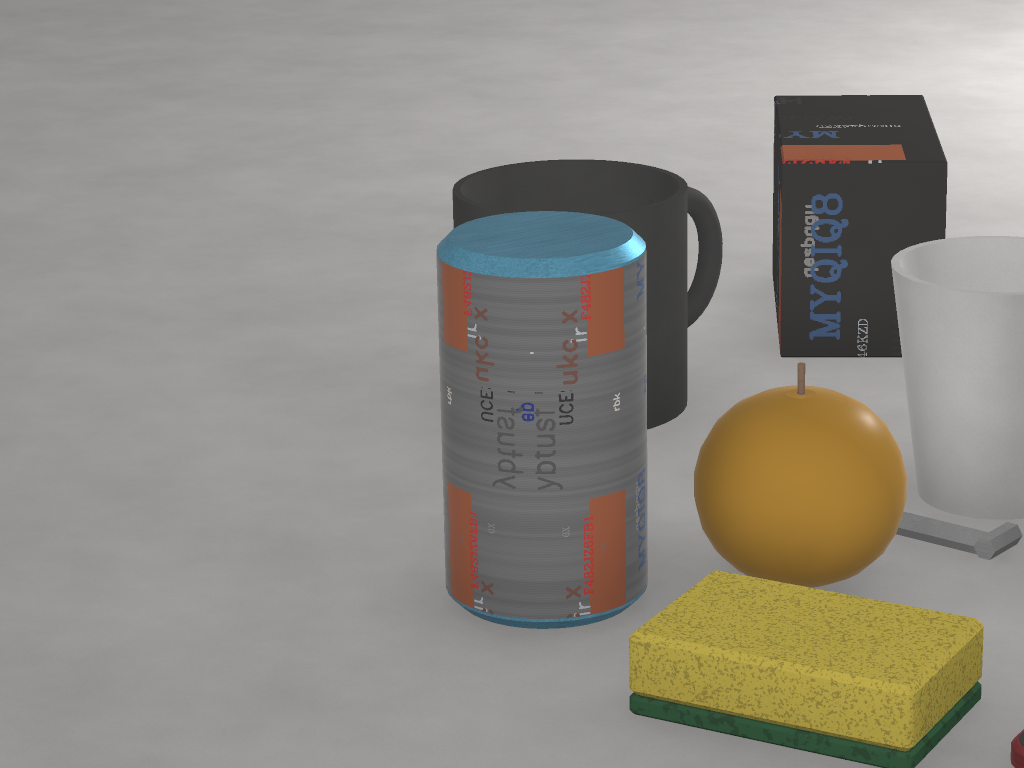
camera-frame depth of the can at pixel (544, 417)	86.6 cm
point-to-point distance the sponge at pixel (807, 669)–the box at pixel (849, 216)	37.8 cm
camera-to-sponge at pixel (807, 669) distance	79.6 cm
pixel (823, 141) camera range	116.6 cm
